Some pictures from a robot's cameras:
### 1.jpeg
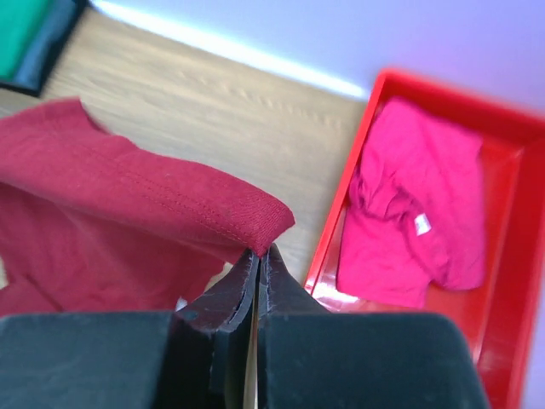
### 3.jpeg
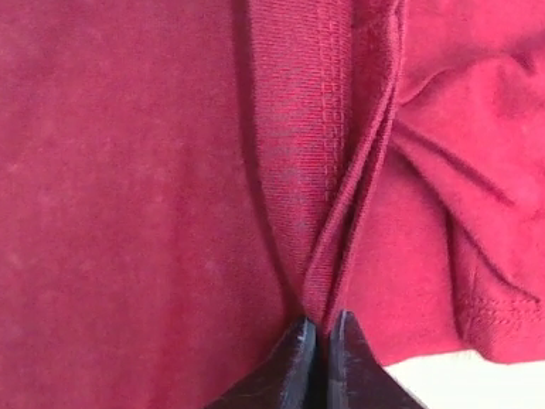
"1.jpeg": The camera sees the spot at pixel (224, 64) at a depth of sixty-two centimetres.
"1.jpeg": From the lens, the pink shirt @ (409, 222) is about fifty-two centimetres away.
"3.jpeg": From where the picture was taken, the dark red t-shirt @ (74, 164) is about sixteen centimetres away.
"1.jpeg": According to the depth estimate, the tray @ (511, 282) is forty-eight centimetres from the camera.
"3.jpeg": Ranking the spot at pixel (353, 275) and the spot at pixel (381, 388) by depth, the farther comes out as the spot at pixel (353, 275).
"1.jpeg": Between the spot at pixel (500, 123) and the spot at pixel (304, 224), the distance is thirty-six centimetres.
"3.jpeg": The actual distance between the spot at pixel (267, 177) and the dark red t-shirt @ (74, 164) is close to five centimetres.
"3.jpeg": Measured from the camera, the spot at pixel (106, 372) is sixteen centimetres away.
